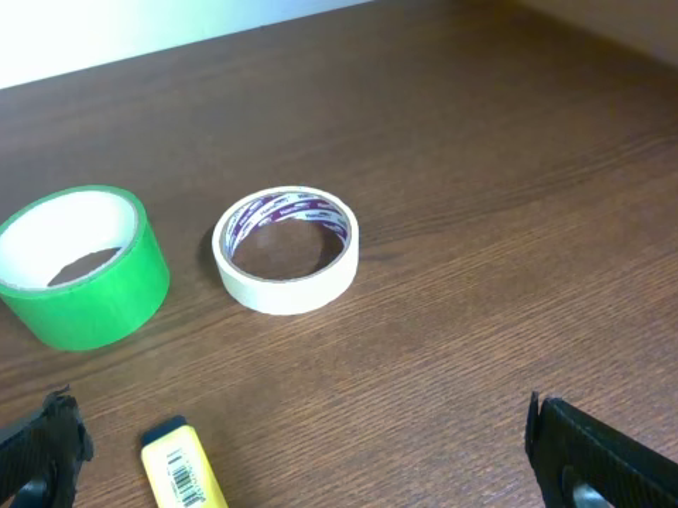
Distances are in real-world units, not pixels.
the point at (x=239, y=85)–the point at (x=137, y=292) distance ... 30.0 cm
depth at the point at (x=239, y=85) ... 47.4 cm
the point at (x=536, y=237) ↔ the point at (x=14, y=195) distance ... 39.8 cm
